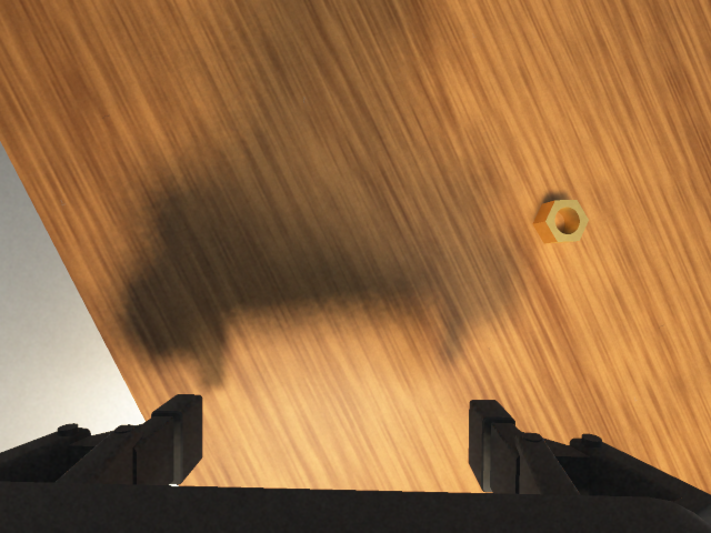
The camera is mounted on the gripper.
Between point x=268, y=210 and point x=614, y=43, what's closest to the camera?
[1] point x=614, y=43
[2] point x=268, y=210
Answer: 2
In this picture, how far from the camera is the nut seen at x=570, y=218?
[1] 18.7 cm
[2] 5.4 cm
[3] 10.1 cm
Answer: 1
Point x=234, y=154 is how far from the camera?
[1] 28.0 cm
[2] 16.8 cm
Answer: 2
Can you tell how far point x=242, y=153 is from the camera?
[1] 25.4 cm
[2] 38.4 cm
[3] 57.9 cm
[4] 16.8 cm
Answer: 4
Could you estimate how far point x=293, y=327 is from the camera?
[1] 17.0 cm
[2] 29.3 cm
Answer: 1
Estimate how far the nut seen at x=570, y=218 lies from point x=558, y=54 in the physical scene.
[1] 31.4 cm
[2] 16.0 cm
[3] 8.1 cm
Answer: 3
